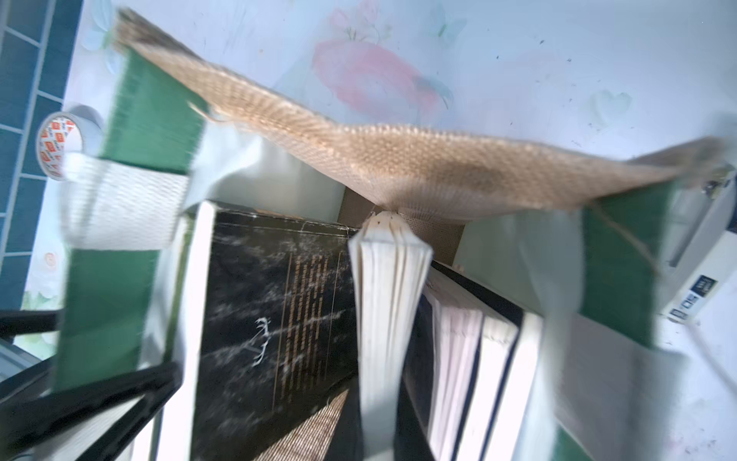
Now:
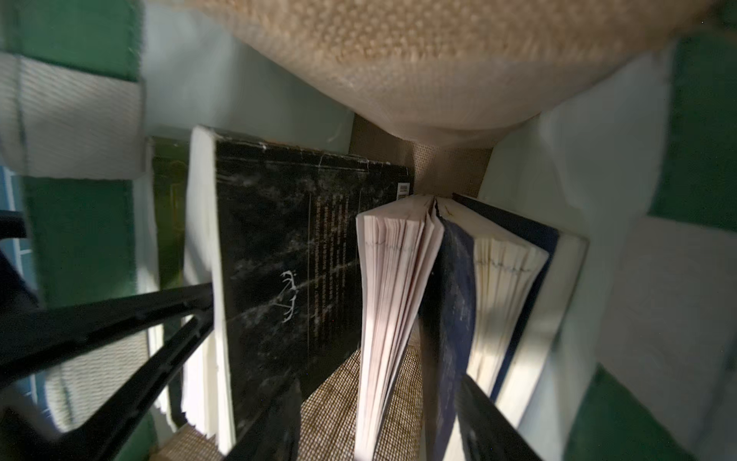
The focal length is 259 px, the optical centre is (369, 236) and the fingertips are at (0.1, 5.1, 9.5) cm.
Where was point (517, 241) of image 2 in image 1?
[488, 311]
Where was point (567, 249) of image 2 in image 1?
[531, 325]
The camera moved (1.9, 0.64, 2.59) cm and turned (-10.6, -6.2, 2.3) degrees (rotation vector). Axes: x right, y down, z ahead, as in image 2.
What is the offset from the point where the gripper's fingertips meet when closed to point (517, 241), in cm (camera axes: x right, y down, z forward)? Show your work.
In image 1: (488, 311)
Lens distortion: small, but non-square pixels can throw off triangulation
Depth ≈ 10.6 cm
Right of the camera = (x - centre x) · depth / focal length = (517 - 369) · 10.6 / 259 = 6.1 cm
Down from the camera = (y - centre y) · depth / focal length = (241 - 236) · 10.6 / 259 = 0.2 cm
Offset = (right, down, depth) - fingertips = (6.1, 0.2, 10.6) - (0.1, 5.1, 9.5) = (6.0, -4.9, 1.1) cm
Would the fingertips close on that exact spot? no
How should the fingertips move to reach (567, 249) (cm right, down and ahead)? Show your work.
In image 1: (531, 325)
Lens distortion: small, but non-square pixels can throw off triangulation
Depth ≈ 9.3 cm
Right of the camera = (x - centre x) · depth / focal length = (567 - 369) · 9.3 / 259 = 7.1 cm
Down from the camera = (y - centre y) · depth / focal length = (249 - 236) · 9.3 / 259 = 0.5 cm
Offset = (right, down, depth) - fingertips = (7.1, 0.5, 9.3) - (0.1, 5.1, 9.5) = (7.0, -4.6, -0.2) cm
Would the fingertips close on that exact spot? no
